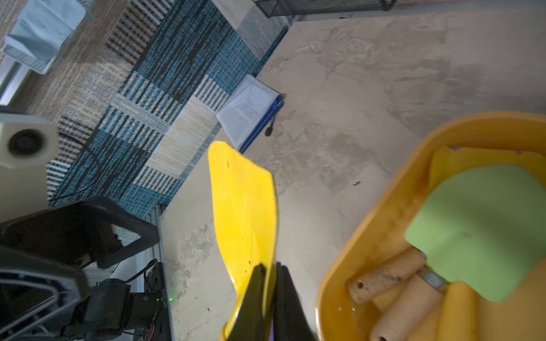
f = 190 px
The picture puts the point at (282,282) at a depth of 80 mm.
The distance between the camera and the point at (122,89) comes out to 495 mm.
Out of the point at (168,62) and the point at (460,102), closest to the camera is the point at (460,102).
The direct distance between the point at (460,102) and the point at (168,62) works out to 609 mm.
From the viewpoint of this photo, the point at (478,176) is 171 mm away.
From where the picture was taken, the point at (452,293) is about 162 mm away.
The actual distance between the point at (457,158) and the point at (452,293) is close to 113 mm.
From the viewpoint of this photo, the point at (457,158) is 184 mm away.
